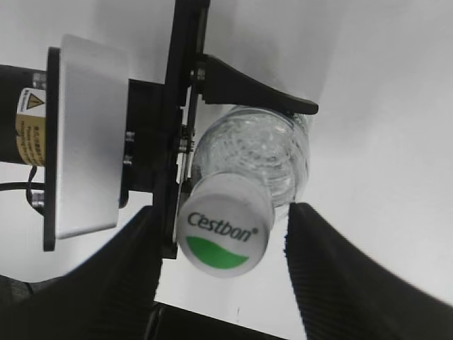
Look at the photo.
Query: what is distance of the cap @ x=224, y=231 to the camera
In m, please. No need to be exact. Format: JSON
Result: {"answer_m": 0.11}
